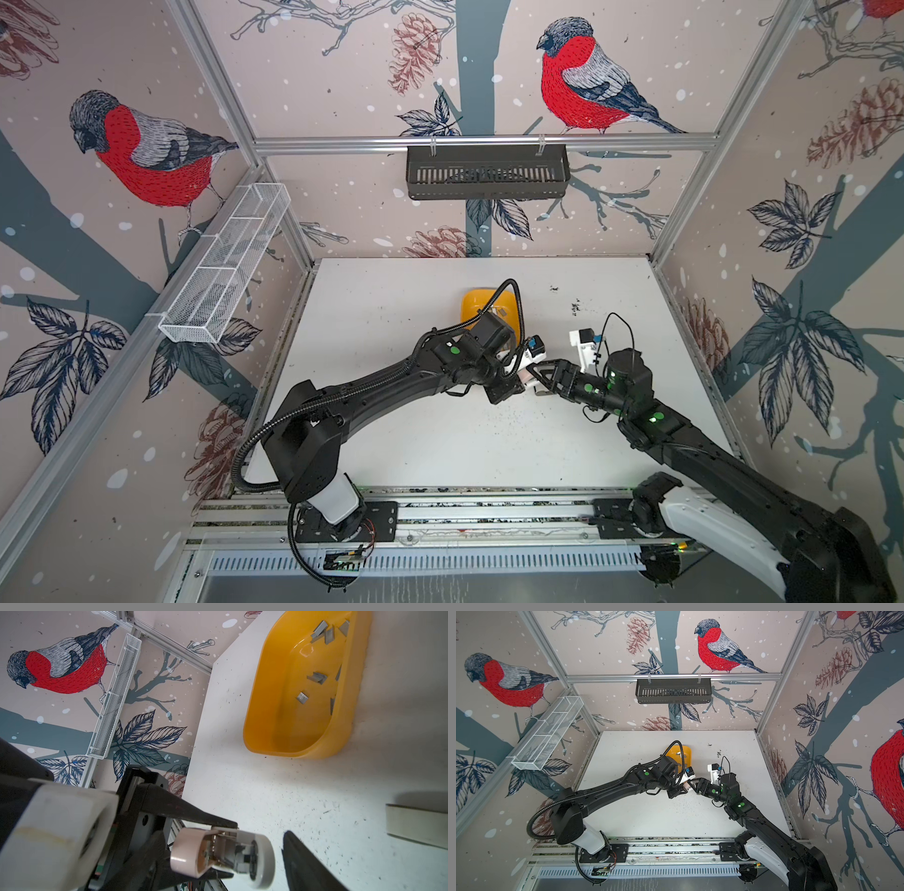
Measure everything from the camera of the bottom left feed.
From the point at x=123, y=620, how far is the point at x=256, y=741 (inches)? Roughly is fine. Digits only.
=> 30
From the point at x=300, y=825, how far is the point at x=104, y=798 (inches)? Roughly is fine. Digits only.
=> 10
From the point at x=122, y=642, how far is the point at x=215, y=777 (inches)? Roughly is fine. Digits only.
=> 26
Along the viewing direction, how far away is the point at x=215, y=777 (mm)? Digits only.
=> 492
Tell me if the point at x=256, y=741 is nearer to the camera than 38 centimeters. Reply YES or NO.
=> YES.
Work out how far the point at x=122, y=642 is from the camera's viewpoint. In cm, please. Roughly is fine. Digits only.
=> 67
